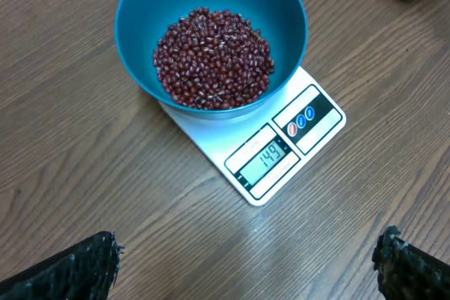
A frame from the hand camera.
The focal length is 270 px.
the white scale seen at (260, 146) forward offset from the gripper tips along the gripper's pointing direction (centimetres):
19.8
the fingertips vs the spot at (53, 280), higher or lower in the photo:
higher
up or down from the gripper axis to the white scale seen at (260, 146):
down
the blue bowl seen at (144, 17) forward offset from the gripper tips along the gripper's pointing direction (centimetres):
22.3
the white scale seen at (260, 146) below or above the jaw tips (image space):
above
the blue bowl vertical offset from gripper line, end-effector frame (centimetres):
7.4 up
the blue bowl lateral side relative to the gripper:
left
